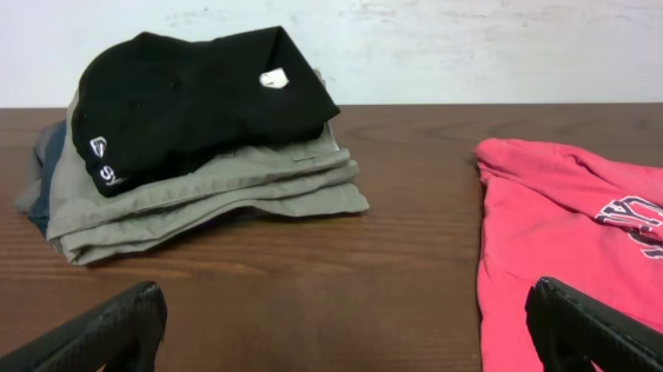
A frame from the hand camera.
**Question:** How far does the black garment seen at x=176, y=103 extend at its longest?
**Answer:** Around 22.8 centimetres

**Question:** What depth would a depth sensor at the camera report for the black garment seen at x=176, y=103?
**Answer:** Around 33.6 centimetres

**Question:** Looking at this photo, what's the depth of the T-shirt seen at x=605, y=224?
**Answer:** Around 37.9 centimetres

